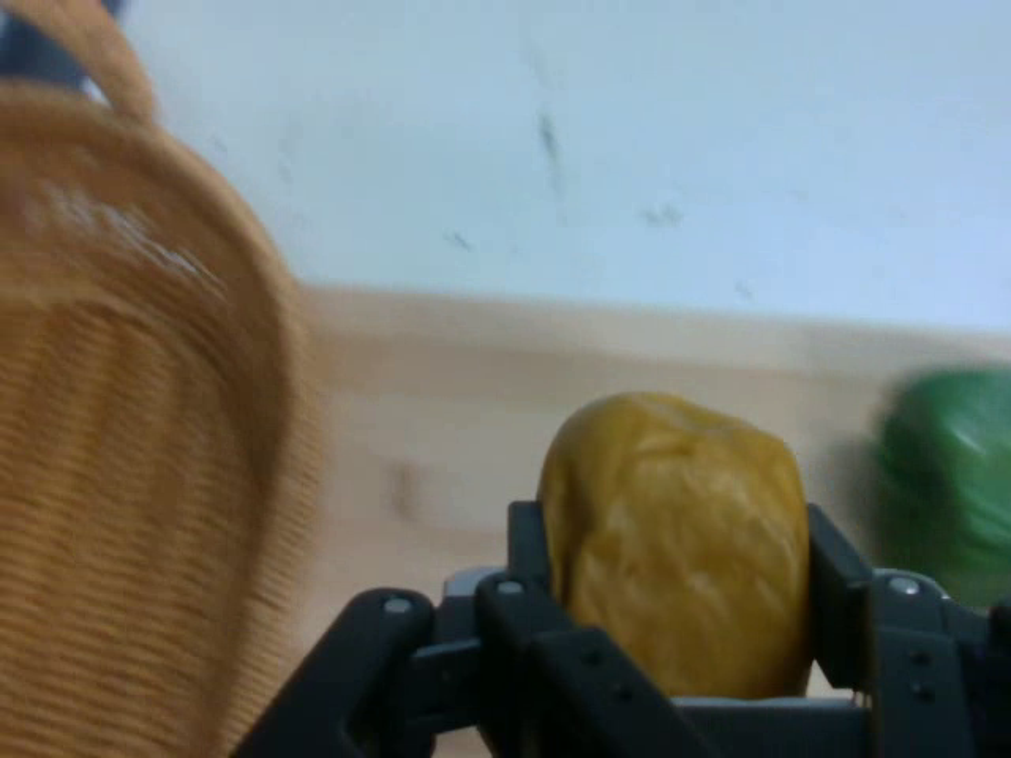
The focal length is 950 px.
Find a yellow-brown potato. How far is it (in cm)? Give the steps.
Position in the image: (678, 536)
Endpoints: (548, 545), (808, 545)
Span in pixels = 808 − 548 = 260 px
Actual span ≈ 4.2 cm
Distance from the camera = focal length × actual span / span in pixels = 950 × 4.2 / 260 = 15.3 cm
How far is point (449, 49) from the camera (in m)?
0.440
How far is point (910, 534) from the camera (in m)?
0.314
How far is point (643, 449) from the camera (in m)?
0.160
